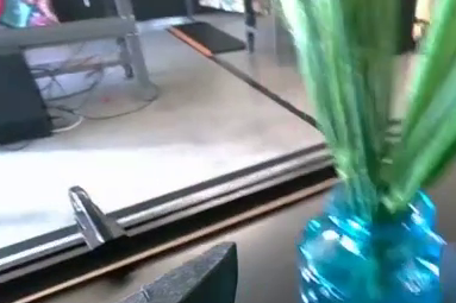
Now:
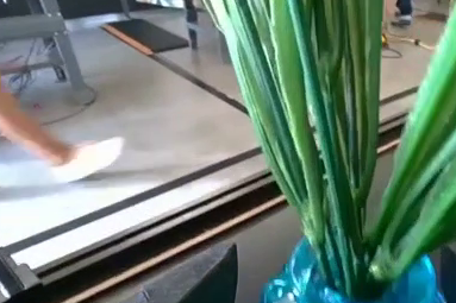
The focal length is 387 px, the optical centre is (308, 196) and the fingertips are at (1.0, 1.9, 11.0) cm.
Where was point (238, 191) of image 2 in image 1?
[282, 178]
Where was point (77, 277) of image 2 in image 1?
[153, 234]
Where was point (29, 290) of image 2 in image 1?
[117, 239]
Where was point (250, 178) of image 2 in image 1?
[292, 168]
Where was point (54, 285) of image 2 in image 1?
[135, 238]
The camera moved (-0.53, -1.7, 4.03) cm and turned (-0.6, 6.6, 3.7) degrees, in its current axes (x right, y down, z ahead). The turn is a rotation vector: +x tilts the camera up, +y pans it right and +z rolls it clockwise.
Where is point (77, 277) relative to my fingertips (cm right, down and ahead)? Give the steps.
Match in image 1: (153, 234)
Lens distortion: small
With the camera's turn undone = (153, 234) rotated by (0.6, -6.6, -3.7) degrees = (102, 244)
Shift in y = 244 − 277 = -33 px
Pixels from centre = 244 − 196 = 48 px
Depth = (focal length × move down − pixels from centre × move ahead) ÷ shift = (387 × (-1.7) − 48 × 4.03) ÷ (-33) = (-657.9 − 193.44) ÷ (-33) = -851.34 ÷ (-33) = 25.8 cm
Right of the camera = (x − centre x) × depth ÷ focal length = (77 − 308) × 25.8 ÷ 387 = -15.4 cm
Down from the camera = (y − centre y) × depth ÷ focal length = (277 − 196) × 25.8 ÷ 387 = 5.4 cm
Offset = (right, down, depth) − fingertips = (-15.4, 5.4, 25.8) − (1.0, 1.9, 11.0) = (-16.4, 3.5, 14.8) cm
Between the fingers? no
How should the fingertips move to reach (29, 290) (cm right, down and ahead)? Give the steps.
Match in image 1: (117, 239)
Lens distortion: small
With the camera's turn undone = (117, 239) rotated by (0.6, -6.6, -3.7) degrees = (62, 252)
Shift in y = 252 − 290 = -38 px
Pixels from centre = 252 − 196 = 56 px
Depth = (focal length × move down − pixels from centre × move ahead) ÷ shift = (387 × (-1.7) − 56 × 4.03) ÷ (-38) = (-657.9 − 225.68) ÷ (-38) = -883.58 ÷ (-38) = 23.3 cm
Right of the camera ≈ -17.1 cm
Down from the camera ≈ 5.8 cm
Offset = (right, down, depth) − fingertips = (-17.1, 5.8, 23.3) − (1.0, 1.9, 11.0) = (-18.1, 3.9, 12.3) cm
Between the fingers? no
